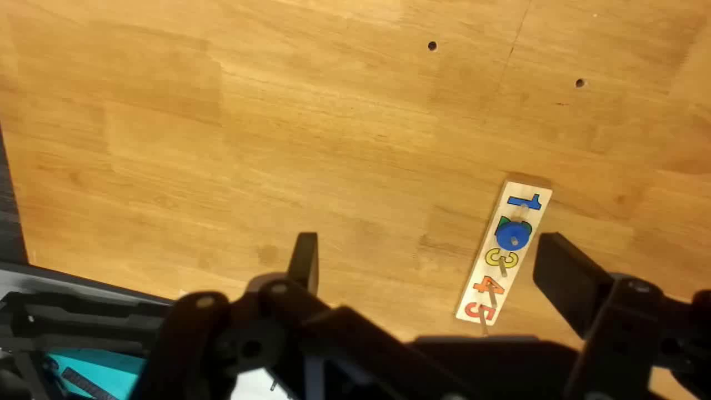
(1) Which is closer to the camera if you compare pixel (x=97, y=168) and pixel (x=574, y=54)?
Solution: Pixel (x=574, y=54).
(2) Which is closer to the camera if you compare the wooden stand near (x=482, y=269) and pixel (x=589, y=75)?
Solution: Pixel (x=589, y=75).
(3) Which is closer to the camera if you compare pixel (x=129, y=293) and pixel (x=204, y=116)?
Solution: Pixel (x=204, y=116).
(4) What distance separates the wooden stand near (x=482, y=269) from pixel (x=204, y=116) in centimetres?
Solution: 40.5 centimeters.
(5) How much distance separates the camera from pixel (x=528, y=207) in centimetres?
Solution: 48.7 centimeters.
